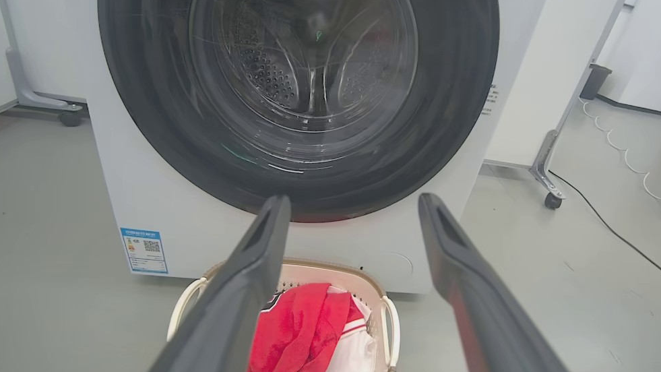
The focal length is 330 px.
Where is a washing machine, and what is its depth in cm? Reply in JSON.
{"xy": [247, 101], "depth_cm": 46.7}
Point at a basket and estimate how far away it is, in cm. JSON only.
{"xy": [301, 271], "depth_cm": 51.9}
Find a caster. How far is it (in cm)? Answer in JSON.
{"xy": [552, 202], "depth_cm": 105.2}
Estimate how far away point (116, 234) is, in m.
0.68
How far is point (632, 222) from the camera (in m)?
1.06
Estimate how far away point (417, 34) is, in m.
0.40
